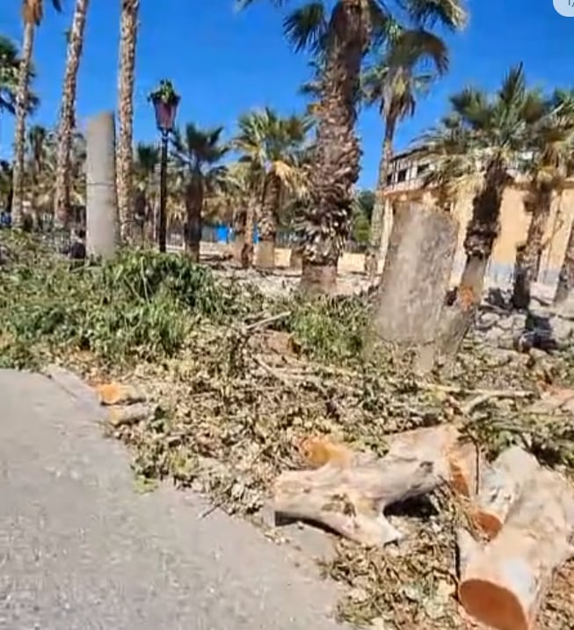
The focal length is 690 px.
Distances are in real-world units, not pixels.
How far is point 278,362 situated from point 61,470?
231 cm

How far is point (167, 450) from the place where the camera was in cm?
453

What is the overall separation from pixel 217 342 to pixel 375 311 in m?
1.72

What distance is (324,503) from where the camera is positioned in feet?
12.4

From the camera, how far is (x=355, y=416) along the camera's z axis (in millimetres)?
5055

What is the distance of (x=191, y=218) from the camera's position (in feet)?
94.0

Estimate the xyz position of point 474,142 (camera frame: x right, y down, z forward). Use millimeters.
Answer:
(4759, -4390, 17484)

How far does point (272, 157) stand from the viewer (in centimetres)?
2667

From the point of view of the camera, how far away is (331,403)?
5238mm

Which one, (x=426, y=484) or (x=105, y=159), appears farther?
(x=105, y=159)

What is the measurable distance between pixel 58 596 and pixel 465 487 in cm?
241

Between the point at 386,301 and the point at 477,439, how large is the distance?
2.43m

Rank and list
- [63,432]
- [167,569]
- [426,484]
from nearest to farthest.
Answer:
[167,569] < [426,484] < [63,432]

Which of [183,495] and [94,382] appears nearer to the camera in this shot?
[183,495]

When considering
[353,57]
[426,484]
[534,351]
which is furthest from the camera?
[353,57]

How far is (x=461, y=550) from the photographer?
3.36 meters

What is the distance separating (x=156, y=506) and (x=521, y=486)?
2.10 metres

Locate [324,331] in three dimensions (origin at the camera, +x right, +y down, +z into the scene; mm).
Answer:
(404, 174, 7359)

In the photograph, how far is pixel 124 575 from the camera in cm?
312

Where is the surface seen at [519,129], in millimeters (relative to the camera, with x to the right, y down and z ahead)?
(5820, -4623, 17188)

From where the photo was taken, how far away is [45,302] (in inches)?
300

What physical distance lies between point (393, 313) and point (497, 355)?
2670mm

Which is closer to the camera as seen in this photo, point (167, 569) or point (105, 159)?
point (167, 569)
